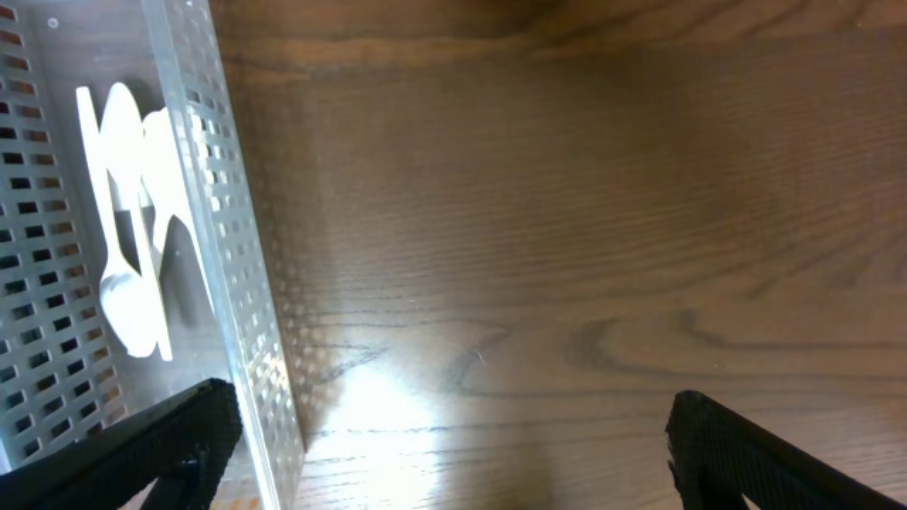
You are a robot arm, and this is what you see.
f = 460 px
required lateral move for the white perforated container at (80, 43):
Left
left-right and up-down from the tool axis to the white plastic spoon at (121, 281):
Left by 8.0 inches, down by 2.4 inches
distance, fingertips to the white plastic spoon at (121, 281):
10.9 inches
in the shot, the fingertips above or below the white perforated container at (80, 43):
Below
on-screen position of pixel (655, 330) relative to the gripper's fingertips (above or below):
Above
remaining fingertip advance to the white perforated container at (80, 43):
8.8 inches
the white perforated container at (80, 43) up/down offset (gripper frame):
Up by 2.8 inches
